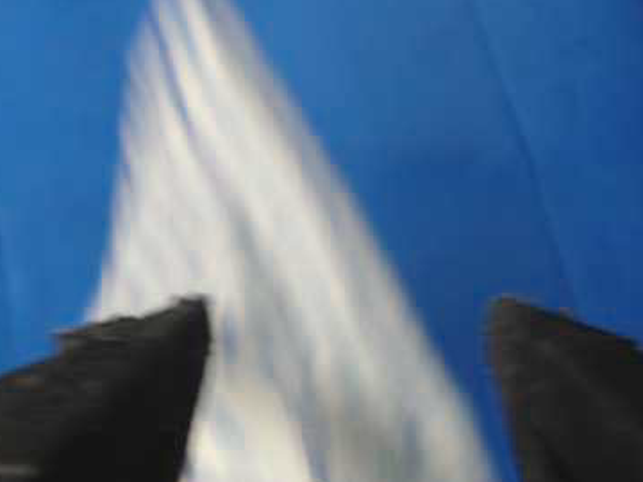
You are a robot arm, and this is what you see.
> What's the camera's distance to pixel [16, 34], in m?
0.659
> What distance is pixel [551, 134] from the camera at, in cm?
62.4
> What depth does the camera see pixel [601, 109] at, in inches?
24.9
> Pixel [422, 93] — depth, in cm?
63.8
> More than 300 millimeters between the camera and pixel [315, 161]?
Yes
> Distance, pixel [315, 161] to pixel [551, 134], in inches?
5.0
